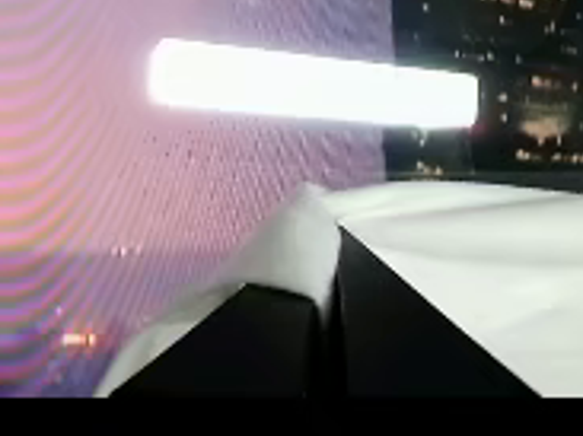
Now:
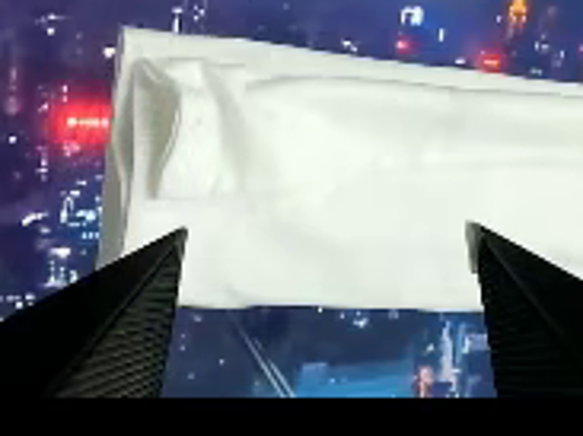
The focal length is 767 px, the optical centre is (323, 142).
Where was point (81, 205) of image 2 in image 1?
out of view
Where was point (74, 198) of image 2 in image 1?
out of view
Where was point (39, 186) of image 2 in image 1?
out of view
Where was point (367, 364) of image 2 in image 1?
out of view
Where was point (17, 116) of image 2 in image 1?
out of view
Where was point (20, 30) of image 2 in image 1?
out of view
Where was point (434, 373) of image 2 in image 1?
out of view
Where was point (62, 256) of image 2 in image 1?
out of view
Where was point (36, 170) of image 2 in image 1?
out of view
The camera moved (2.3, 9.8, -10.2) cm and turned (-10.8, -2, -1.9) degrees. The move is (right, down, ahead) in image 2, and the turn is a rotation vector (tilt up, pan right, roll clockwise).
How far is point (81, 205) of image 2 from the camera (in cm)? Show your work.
Same point in image 1: out of view, so can't triangulate
Depth ≈ 38.4 cm
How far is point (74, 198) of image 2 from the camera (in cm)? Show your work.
Same point in image 1: out of view, so can't triangulate
Depth ≈ 38.3 cm
